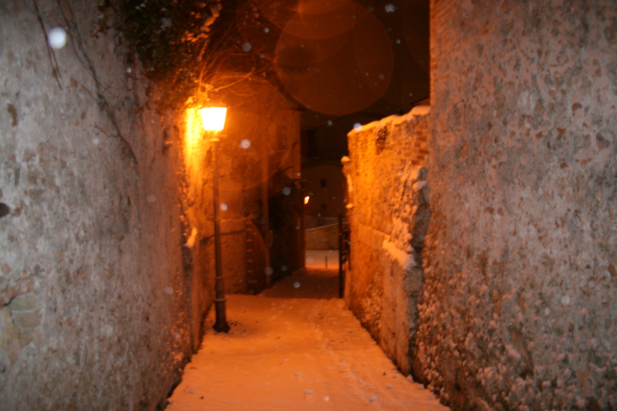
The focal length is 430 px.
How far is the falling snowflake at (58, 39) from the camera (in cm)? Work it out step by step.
Opposite edges: (57, 26), (57, 49)
Physical span ≈ 12.5 cm
Apparent span = 49 − 26 = 23 px
Depth = focal length × physical span ÷ apparent span = 430 × 12.5 ÷ 23 = 233.7 cm
